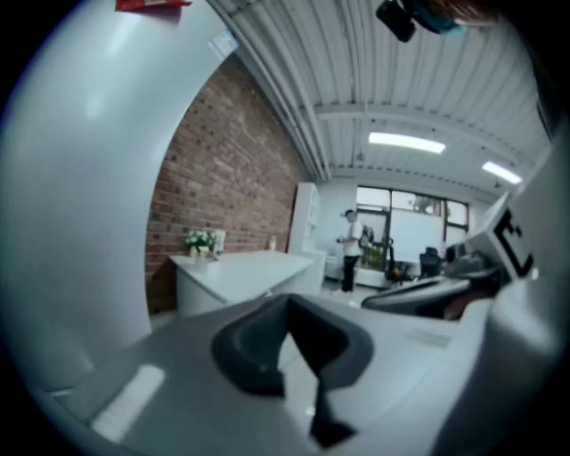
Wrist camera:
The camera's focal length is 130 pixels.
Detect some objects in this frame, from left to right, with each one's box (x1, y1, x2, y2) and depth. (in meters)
1. green potted plant: [185, 231, 215, 258]; 0.766 m
2. white shelf cabinet: [288, 183, 326, 294]; 2.129 m

